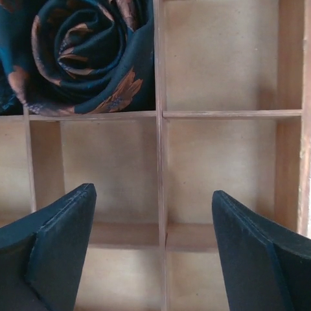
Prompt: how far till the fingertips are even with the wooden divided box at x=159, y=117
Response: 5.0 centimeters.

